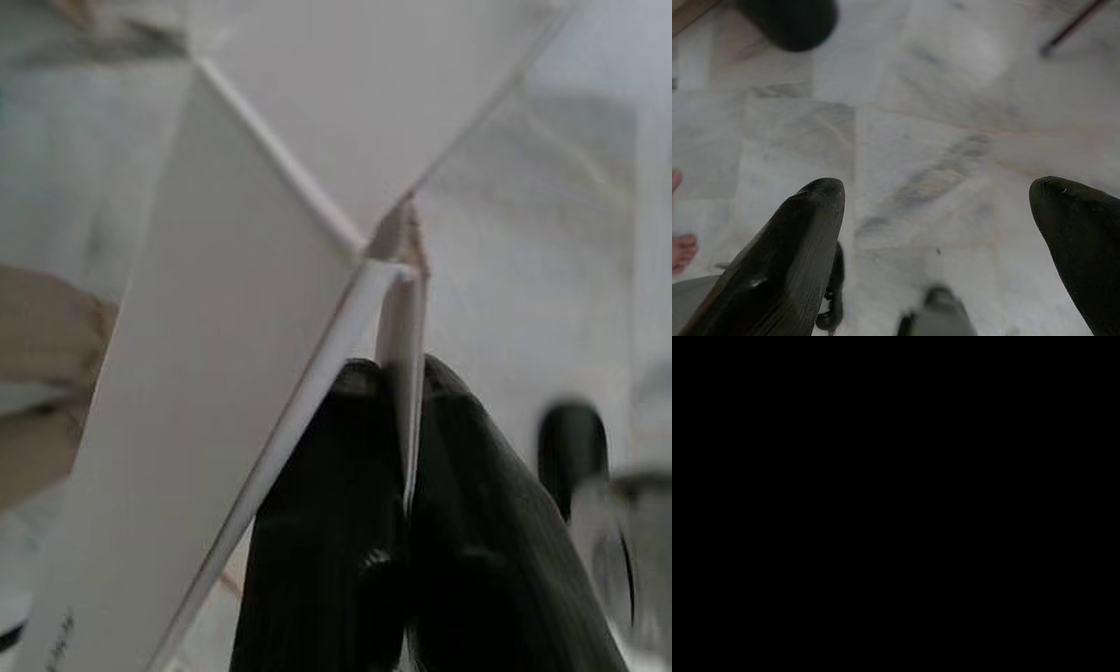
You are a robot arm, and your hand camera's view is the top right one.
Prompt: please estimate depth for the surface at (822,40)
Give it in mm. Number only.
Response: 844

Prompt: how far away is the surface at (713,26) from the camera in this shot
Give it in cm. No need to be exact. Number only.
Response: 88

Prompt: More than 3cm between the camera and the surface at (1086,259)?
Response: yes

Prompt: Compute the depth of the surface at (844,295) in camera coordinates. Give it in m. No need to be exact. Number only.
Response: 0.66

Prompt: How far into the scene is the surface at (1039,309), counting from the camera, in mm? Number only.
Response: 615

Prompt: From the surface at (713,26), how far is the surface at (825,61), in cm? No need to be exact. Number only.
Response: 39

